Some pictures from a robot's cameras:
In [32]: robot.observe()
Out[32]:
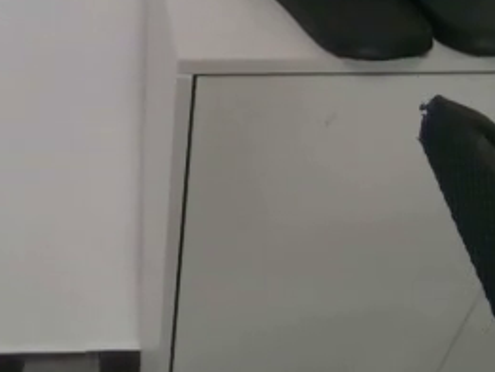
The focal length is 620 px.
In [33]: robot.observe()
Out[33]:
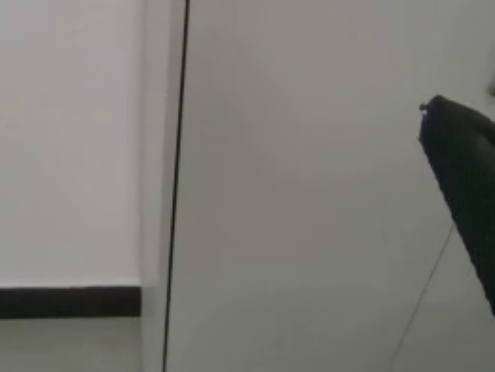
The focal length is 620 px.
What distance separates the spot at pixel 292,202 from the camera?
44.4 centimetres.
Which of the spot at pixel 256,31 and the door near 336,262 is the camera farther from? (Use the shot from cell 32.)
The door near 336,262.
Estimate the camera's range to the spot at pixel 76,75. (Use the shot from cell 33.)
60.8 centimetres.
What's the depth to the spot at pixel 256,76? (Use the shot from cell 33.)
36.9 centimetres.
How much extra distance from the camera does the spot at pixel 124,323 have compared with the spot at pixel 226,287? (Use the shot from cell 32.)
39.1 centimetres.
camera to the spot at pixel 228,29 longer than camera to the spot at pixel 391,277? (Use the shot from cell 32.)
No.
